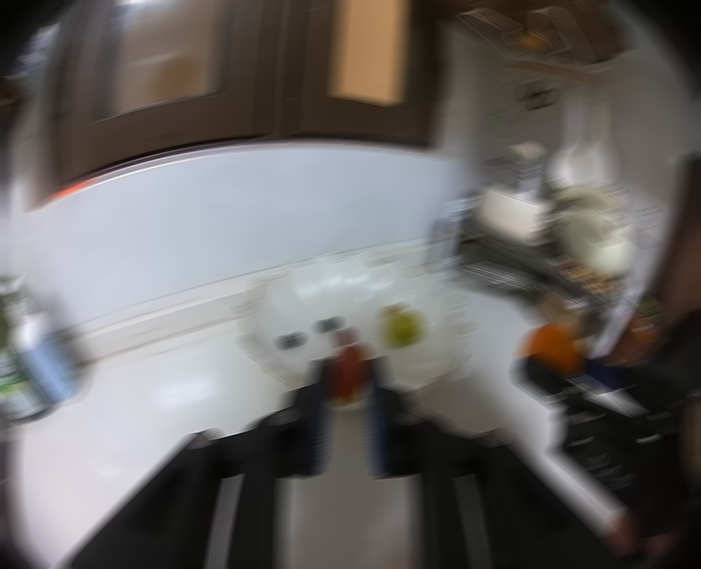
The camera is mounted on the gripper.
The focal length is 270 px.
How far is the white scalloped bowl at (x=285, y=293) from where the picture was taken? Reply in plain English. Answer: The photo places the white scalloped bowl at (x=285, y=293) at a depth of 392 millimeters.
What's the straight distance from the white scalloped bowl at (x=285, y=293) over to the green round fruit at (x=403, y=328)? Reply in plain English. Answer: Measured point to point, the white scalloped bowl at (x=285, y=293) and the green round fruit at (x=403, y=328) are 178 millimeters apart.
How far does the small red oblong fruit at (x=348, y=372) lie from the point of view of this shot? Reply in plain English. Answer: The z-distance from the camera to the small red oblong fruit at (x=348, y=372) is 112 millimeters.
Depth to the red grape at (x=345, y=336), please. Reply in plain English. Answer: The distance between the lens and the red grape at (x=345, y=336) is 353 millimeters.
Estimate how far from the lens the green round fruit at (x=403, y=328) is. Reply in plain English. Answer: From the lens, the green round fruit at (x=403, y=328) is about 342 millimeters away.
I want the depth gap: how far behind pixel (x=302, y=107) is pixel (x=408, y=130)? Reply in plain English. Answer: Seen from the camera, pixel (x=408, y=130) lies further off than pixel (x=302, y=107) by about 129 millimeters.
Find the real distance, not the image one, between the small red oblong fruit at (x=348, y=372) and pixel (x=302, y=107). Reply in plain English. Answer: distance from the small red oblong fruit at (x=348, y=372) to pixel (x=302, y=107) is roughly 425 millimeters
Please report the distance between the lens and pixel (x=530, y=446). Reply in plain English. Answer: From where the picture was taken, pixel (x=530, y=446) is about 229 millimeters away.
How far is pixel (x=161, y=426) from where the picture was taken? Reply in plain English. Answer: Pixel (x=161, y=426) sits 225 millimeters from the camera.
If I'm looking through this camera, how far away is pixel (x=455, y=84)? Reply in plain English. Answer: Along the camera's viewing axis, pixel (x=455, y=84) is 426 millimeters out.
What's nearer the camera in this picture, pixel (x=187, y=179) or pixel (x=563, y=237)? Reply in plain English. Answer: Of the two, pixel (x=187, y=179) and pixel (x=563, y=237), the one nearest the camera is pixel (x=187, y=179).
